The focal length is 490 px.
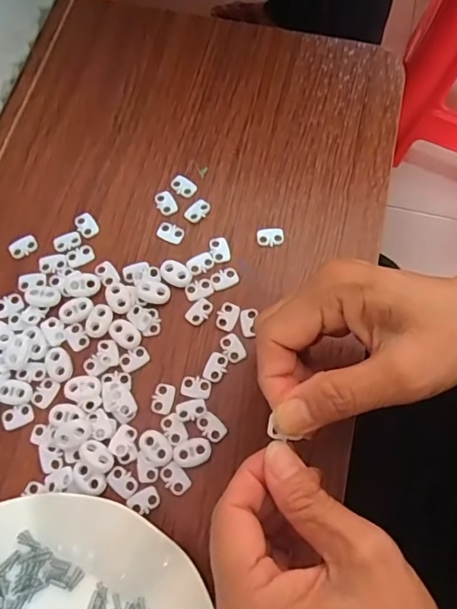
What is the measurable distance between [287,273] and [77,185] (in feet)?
0.554

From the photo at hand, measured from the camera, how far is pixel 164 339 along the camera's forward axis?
1.046 feet

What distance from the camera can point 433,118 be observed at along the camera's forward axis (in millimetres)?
849

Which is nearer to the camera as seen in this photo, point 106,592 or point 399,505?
point 106,592

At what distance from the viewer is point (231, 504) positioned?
20.7 centimetres

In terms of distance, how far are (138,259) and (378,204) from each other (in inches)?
7.02

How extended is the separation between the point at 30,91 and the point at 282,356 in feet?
1.036

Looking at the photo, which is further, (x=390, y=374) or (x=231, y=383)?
(x=231, y=383)

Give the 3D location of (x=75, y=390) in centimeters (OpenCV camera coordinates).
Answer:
(-9.6, 5.4, 30.4)

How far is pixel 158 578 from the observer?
0.852 ft

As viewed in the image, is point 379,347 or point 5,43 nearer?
point 379,347

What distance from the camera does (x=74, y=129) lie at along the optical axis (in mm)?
384

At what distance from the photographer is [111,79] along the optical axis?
399 mm

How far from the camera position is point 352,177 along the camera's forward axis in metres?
0.364

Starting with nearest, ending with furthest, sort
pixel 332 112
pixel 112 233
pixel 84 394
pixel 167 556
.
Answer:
1. pixel 167 556
2. pixel 84 394
3. pixel 112 233
4. pixel 332 112

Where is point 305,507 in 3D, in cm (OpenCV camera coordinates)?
(3.2, 8.5, 20.3)

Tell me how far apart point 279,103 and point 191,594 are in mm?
343

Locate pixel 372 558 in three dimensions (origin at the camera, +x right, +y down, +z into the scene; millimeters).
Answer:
(54, 95, 180)

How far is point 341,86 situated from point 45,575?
15.55 inches

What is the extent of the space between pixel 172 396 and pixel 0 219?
0.181 m

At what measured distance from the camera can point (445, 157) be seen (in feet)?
3.160

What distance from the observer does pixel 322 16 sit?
583 millimetres

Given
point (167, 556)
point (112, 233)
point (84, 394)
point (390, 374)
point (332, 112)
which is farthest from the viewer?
point (332, 112)
